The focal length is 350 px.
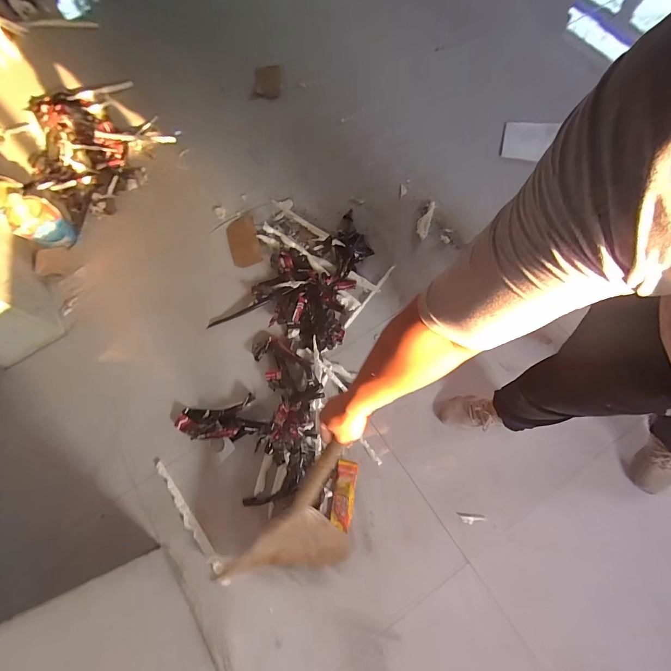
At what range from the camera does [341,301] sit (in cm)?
137.1

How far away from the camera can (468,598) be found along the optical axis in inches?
43.28

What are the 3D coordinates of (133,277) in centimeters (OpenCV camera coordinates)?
(-91.8, -26.4, 159.5)

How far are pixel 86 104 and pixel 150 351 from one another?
1165mm

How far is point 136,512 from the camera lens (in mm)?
1186

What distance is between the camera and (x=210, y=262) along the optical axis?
165.3 cm

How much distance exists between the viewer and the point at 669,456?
107.3 centimetres

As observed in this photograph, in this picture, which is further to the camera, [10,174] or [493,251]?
[10,174]

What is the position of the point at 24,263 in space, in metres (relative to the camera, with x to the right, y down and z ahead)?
(-1.189, -0.274, 1.342)

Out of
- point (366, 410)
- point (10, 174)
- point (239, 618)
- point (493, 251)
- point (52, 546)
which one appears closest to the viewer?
point (493, 251)

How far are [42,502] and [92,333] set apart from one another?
1.02 m

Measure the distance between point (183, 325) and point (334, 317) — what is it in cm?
96.2

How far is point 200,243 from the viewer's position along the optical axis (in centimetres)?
156.1

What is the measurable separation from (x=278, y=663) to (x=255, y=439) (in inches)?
25.91

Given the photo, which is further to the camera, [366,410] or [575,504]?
[575,504]

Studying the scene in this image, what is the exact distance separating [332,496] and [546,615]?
2.446 ft

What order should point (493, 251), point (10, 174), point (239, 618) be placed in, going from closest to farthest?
point (493, 251) → point (239, 618) → point (10, 174)

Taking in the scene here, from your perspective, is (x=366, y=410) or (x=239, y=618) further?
(x=239, y=618)

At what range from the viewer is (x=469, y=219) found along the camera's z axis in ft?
5.04

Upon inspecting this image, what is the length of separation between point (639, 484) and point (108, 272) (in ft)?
7.05

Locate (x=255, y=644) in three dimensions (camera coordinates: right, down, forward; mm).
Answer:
(-242, 937, 1064)

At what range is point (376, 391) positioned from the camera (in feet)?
1.79

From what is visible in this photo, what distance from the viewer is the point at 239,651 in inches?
41.76
